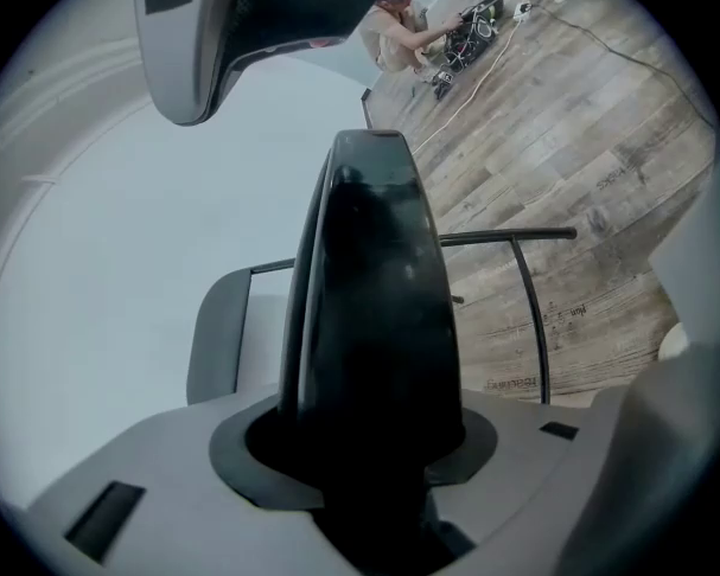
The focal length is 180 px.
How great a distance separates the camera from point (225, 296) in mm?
380

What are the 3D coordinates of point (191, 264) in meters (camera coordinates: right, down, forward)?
(-0.555, -0.080, 0.455)

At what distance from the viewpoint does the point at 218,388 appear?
0.954 feet

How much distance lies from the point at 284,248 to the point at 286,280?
13.8cm

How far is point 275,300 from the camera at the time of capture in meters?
0.552

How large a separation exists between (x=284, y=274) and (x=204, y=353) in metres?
0.351

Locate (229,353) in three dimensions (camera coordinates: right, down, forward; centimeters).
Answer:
(-28.7, 14.5, 32.7)

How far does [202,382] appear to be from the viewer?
0.292 m

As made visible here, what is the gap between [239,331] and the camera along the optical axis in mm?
348

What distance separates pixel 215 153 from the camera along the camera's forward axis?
0.654 meters

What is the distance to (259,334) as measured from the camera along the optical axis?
0.495 m

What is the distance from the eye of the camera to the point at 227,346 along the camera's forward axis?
33.3 cm
